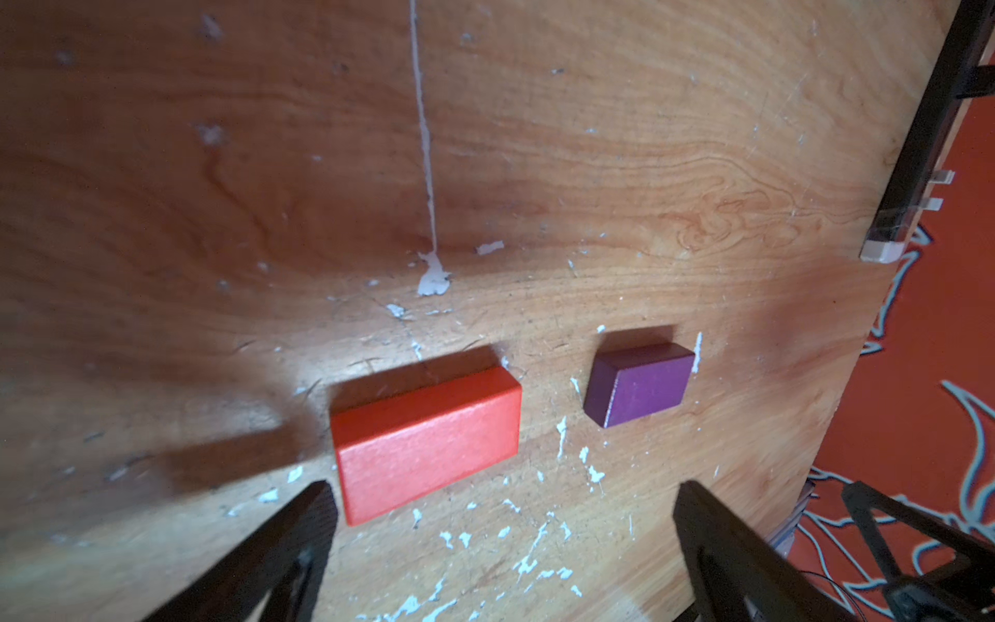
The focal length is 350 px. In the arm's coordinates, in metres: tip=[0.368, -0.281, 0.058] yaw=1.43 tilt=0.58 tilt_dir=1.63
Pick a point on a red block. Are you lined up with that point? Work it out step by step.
Red block: at (425, 444)
Going straight down, the gripper lands at: (463, 443)
Offset right in the picture ≈ -0.013 m
Offset up in the picture ≈ 0.005 m
Picture right, in the arm's axes = (cos(yaw), sin(yaw)) = (cos(1.43), sin(1.43)) = (0.140, 0.990)
Picture up, in the arm's axes = (-sin(yaw), cos(yaw)) = (-0.990, 0.140)
Move = offset right · picture right + offset up · picture up = -0.013 · (0.140, 0.990) + 0.005 · (-0.990, 0.140) = (-0.007, -0.012) m
Goal = tip + move = (0.368, -0.281) + (-0.007, -0.012) = (0.361, -0.293) m
Distance to move = √((-0.007)² + (-0.012)²) = 0.014 m
Lined up (within 0.02 m)? 0.014 < 0.02, so yes
